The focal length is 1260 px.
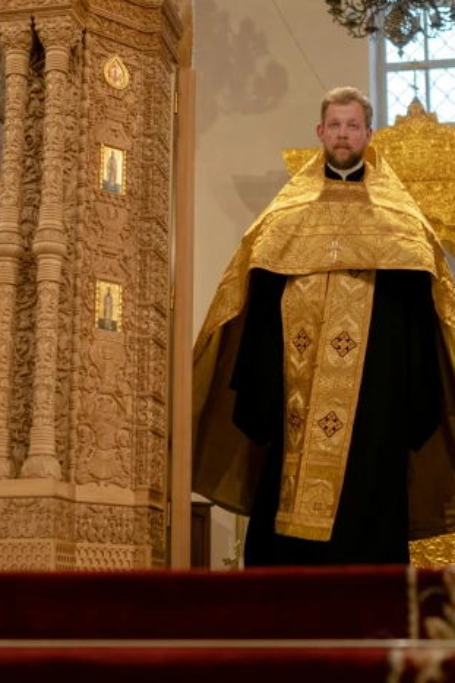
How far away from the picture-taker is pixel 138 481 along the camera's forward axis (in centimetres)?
696

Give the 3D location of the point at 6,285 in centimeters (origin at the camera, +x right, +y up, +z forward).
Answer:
(-121, 31, 691)

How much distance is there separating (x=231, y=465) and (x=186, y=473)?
0.95ft

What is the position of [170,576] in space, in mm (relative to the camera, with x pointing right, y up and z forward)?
(-148, -611, 3287)

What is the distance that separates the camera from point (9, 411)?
6.80m

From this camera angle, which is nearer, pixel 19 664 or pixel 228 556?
pixel 19 664

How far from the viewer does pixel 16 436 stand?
6.85 m

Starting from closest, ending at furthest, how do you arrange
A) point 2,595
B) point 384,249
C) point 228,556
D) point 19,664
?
point 19,664
point 2,595
point 384,249
point 228,556

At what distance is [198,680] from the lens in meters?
2.76

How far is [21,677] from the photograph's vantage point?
2.85 meters

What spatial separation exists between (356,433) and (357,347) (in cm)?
44

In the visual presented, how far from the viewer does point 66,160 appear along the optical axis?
708 centimetres

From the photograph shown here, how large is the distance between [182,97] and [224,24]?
21.9 ft

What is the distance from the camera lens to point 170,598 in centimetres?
325

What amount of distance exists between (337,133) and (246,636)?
387 cm

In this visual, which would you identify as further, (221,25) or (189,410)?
(221,25)

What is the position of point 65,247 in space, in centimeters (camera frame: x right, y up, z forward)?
(-89, 51, 689)

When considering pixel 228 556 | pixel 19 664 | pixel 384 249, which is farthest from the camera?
pixel 228 556

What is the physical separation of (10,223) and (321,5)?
28.0 ft

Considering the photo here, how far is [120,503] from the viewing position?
6.83 metres

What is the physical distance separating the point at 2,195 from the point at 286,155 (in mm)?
6369

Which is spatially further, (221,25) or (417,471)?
(221,25)

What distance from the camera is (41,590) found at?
3.33 m
